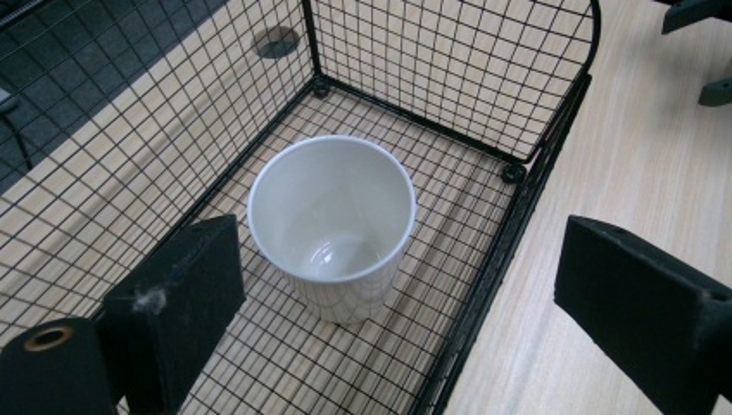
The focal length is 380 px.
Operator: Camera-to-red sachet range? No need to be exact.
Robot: Not found
Operator: At which pixel can you see a white cup, and how far away, in m?
Robot: <334, 225>, 0.25 m
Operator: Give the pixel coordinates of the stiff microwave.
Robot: Not in this picture
